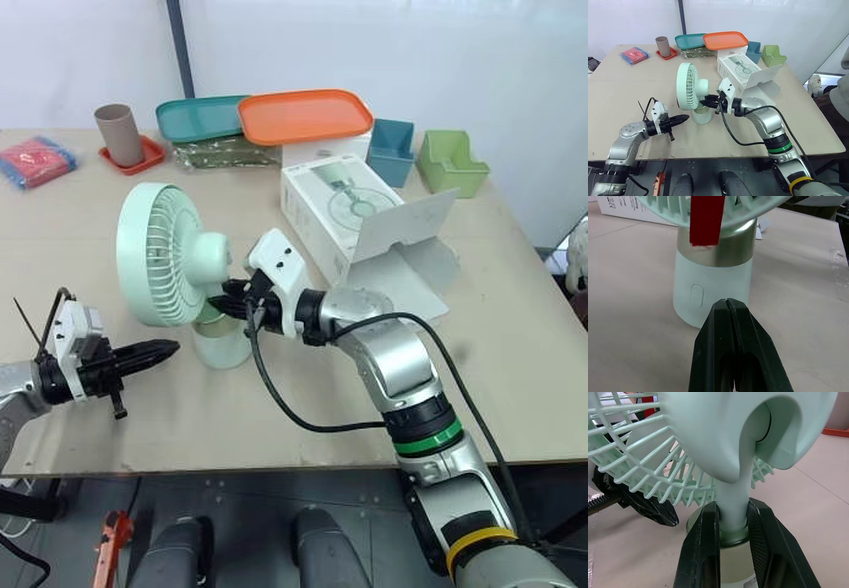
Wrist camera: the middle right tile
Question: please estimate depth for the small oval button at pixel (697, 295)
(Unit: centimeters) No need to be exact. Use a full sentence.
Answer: Seen from the camera, the small oval button at pixel (697, 295) lies at a depth of 13 cm.

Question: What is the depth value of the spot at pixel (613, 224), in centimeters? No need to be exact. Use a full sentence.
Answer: The distance from the camera to the spot at pixel (613, 224) is 29 cm.

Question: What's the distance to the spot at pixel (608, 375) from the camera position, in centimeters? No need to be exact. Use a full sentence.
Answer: The distance from the camera to the spot at pixel (608, 375) is 10 cm.

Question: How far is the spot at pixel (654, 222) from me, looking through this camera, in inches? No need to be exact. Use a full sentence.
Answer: Measured from the camera, the spot at pixel (654, 222) is 13 in away.

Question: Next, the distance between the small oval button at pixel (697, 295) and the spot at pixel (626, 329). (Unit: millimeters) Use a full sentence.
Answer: The spot at pixel (626, 329) lies at a distance from the small oval button at pixel (697, 295) of about 66 mm.

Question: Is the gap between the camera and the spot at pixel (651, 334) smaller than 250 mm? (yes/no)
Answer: Yes

